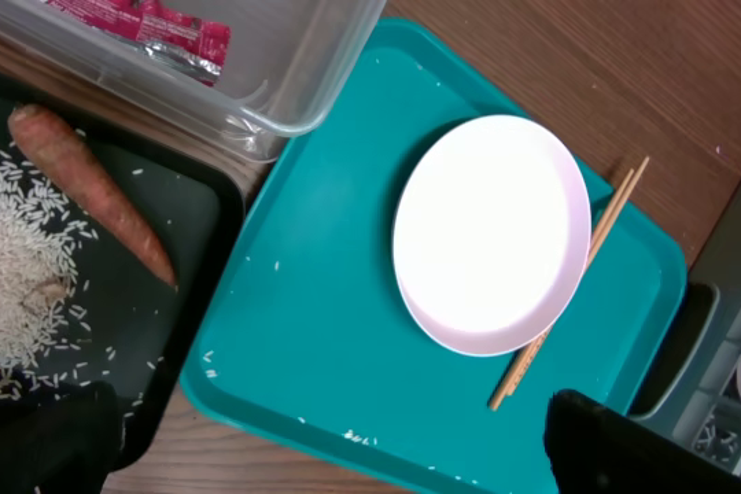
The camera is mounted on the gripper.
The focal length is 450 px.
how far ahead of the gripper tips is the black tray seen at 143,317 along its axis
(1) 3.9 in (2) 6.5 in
(2)
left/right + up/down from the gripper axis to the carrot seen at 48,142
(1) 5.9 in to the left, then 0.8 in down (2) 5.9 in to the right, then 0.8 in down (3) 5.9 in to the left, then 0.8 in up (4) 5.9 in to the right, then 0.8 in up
(3)
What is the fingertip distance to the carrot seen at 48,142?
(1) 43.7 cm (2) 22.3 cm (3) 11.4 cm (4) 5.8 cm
(2)
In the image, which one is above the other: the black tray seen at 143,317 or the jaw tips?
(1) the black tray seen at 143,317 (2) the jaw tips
(1)
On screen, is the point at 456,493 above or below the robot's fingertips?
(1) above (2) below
(2)
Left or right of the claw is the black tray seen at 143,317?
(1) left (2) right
(1)
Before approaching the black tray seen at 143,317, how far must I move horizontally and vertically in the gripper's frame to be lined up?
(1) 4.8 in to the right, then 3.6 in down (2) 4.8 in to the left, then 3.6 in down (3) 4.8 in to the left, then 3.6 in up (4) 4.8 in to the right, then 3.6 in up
(2)
